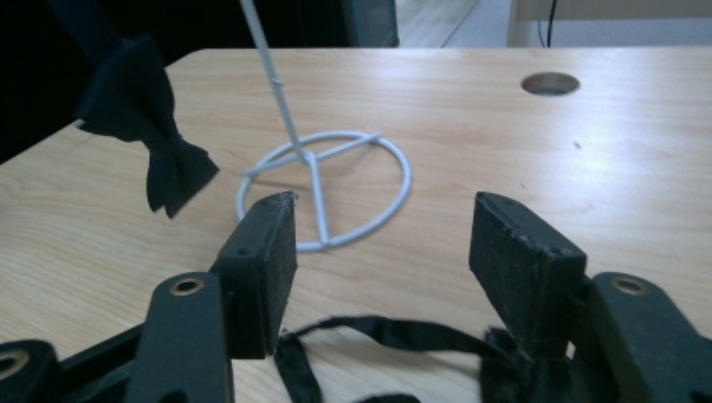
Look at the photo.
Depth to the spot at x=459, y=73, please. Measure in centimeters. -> around 38.7 cm
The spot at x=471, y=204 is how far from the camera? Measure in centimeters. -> around 24.4 cm
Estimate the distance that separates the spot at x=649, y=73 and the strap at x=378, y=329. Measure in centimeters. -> around 34.3 cm
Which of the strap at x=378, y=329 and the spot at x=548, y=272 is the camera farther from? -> the strap at x=378, y=329
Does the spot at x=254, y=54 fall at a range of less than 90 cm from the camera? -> yep
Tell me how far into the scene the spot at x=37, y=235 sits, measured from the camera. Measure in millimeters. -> around 305 mm
